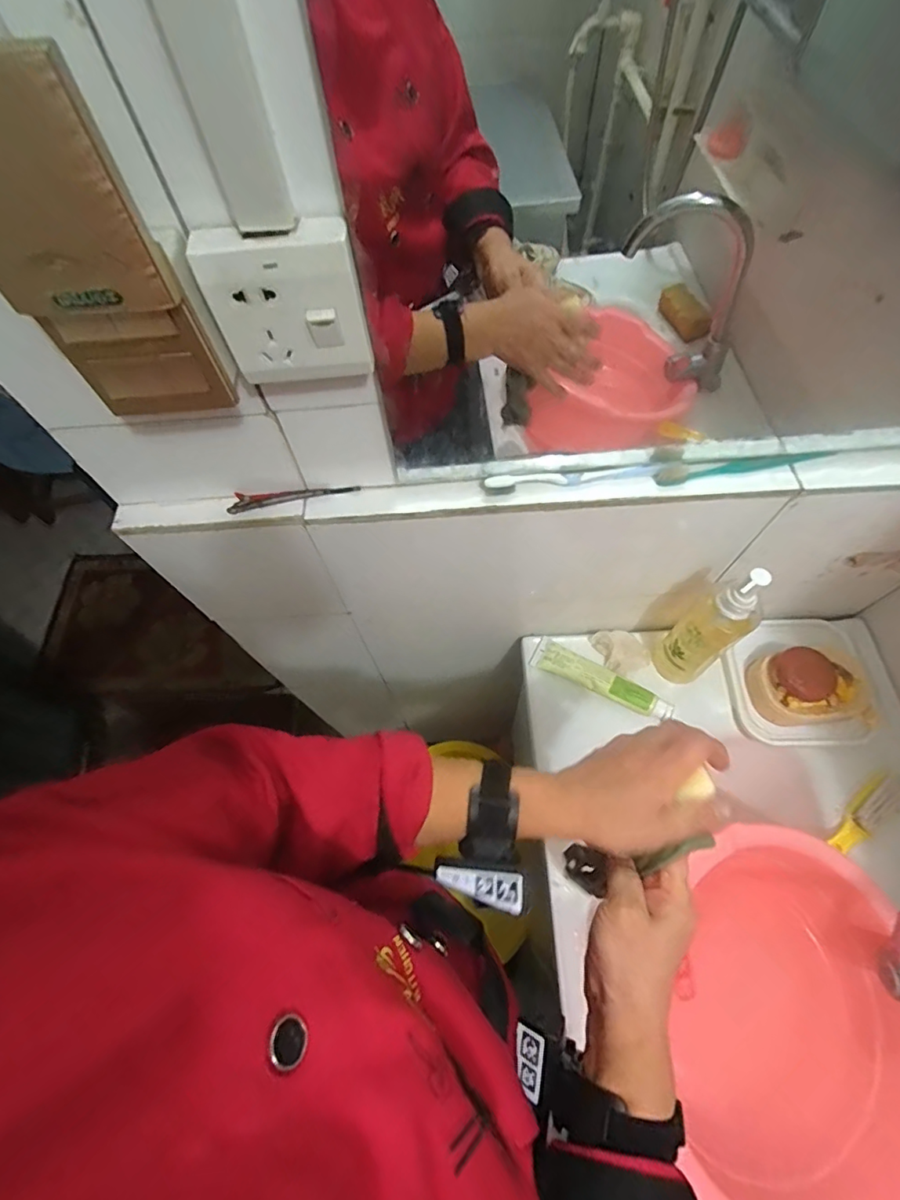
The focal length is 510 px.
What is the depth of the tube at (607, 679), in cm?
68.0
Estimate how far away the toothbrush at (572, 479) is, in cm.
46.7
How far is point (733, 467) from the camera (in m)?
0.466
